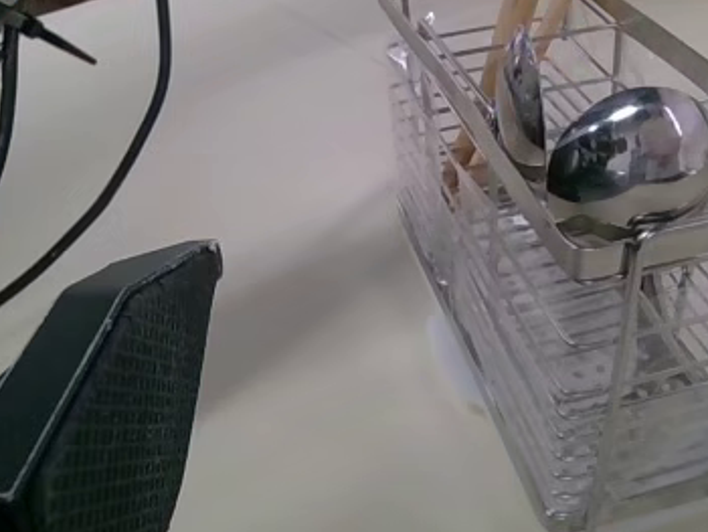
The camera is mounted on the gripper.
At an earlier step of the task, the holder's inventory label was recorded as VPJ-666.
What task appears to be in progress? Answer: The gripper appears to be placing utensils in a wire basket or taking them out, although the exact step is not clear.
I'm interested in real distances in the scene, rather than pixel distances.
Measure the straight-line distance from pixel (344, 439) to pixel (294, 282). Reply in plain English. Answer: 10.1 centimetres
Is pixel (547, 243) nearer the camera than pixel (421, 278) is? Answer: yes
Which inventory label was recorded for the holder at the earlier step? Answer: The recorded inventory label was VPJ-666.
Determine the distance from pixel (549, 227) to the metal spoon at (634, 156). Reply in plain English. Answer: It comes to 2.8 centimetres.
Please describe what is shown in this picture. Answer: The picture shows a metal wire basket holding shiny metal utensils and light wooden sticks on a pale surface, with a dark, textured gripper finger at the lower left and a black cable at the upper left.
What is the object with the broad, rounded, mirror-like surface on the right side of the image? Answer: It is the bowl of a large metal spoon or ladle.
